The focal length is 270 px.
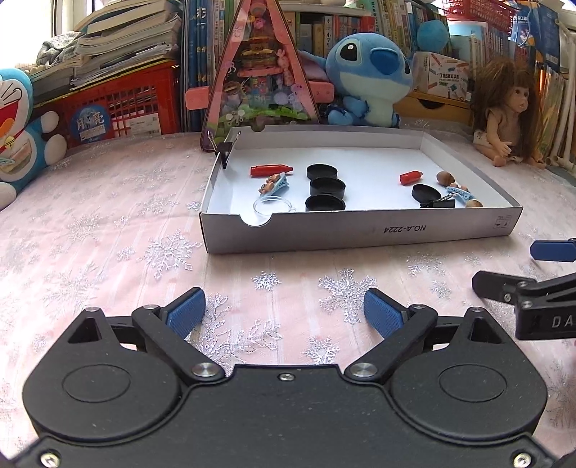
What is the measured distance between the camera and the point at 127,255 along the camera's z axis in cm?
18.3

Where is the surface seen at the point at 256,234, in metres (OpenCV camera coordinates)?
(-0.020, 0.005, 0.177)

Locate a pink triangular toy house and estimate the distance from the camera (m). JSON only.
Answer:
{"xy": [259, 72], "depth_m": 0.331}

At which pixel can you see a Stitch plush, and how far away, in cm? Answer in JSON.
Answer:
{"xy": [371, 79], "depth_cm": 33.4}

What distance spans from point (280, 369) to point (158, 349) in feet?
0.12

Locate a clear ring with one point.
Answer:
(270, 207)

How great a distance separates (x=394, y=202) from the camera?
250 mm

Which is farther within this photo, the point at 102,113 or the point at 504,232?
the point at 102,113

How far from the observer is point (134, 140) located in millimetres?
400

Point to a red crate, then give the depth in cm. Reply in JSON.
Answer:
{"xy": [126, 101], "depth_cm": 37.9}

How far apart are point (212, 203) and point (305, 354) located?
131mm

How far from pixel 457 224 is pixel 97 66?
555 mm

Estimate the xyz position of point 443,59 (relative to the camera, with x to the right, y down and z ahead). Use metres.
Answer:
(0.327, -0.348, 0.408)

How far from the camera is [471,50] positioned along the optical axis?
39.6 centimetres

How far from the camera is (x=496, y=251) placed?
190mm

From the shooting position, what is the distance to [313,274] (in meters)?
0.17

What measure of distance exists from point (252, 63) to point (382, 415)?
396 mm

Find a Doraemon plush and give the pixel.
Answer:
(18,122)

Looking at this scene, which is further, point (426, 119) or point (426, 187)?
point (426, 119)

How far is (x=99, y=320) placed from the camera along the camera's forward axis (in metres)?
0.07

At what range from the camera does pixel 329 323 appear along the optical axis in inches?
5.71

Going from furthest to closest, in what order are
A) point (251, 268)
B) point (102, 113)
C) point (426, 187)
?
point (102, 113) → point (426, 187) → point (251, 268)

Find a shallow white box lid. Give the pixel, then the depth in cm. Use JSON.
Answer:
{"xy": [360, 230], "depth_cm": 18.3}
